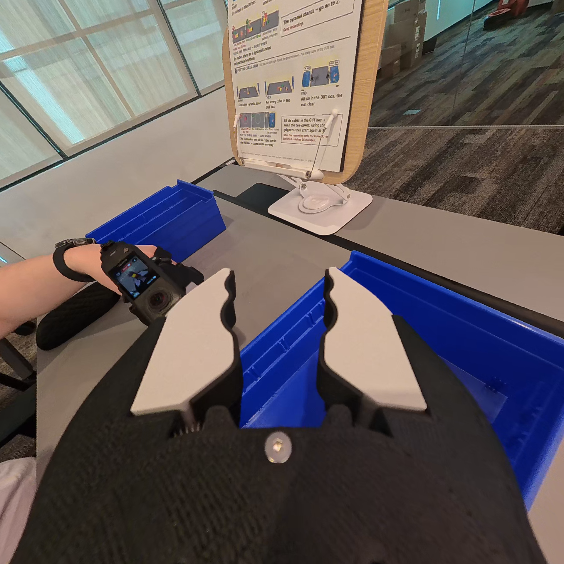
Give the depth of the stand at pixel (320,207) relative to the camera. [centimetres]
That's 55.4 cm.
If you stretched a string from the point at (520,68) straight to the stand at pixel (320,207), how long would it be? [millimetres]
They're about 4007 mm apart.
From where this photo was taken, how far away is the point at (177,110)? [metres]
I'd estimate 2.590 m.
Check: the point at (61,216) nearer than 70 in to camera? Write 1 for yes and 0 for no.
0
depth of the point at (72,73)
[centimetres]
It's 205.7 cm away.
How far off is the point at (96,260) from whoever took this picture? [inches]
It's 12.6 in away.
